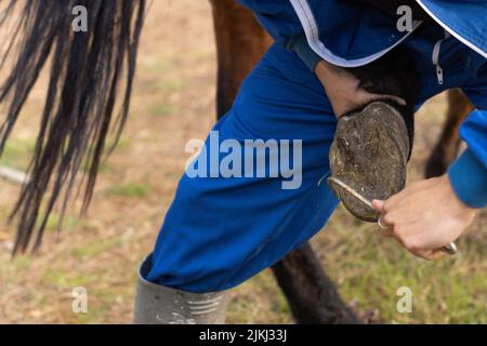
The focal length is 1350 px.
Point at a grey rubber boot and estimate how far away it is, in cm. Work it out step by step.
Pixel: (175, 304)
Edges: (135, 296), (225, 314)
Size in pixels = √((225 − 135)² + (314 − 296)²) = 92 px
Real size ≈ 15.0 cm
Distance = focal length × real size ÷ size in pixels = 1350 × 15.0 ÷ 92 = 220.1 cm
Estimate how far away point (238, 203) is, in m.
2.06
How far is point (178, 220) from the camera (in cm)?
211.3
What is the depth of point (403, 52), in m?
1.97
